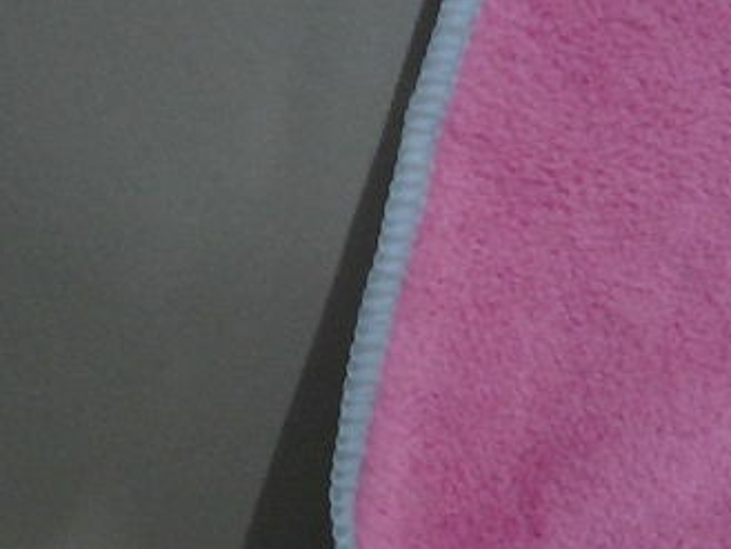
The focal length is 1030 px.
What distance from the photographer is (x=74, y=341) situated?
0.16 meters

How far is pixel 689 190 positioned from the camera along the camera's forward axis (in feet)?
0.62

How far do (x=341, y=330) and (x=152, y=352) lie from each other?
0.103ft

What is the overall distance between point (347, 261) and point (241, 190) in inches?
0.84

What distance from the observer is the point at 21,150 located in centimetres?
15.2

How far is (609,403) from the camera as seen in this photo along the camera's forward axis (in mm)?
184

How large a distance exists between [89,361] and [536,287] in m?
0.08

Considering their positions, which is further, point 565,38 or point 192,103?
point 565,38

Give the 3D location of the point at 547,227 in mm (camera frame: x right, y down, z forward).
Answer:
(32, -8, 181)

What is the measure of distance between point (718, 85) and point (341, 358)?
0.09 metres

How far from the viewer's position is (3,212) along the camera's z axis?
0.15m

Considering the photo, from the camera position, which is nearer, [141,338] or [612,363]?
[141,338]

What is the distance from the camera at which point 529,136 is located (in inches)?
7.05

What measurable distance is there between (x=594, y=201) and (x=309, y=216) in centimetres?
5.2

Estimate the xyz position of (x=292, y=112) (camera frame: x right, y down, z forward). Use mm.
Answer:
(-12, -26, 166)

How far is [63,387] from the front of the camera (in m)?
0.16

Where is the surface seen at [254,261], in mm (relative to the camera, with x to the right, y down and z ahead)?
(-18, -2, 166)

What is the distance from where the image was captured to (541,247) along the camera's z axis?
0.592 feet

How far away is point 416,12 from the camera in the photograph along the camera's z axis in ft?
0.57

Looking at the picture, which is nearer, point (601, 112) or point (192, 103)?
point (192, 103)
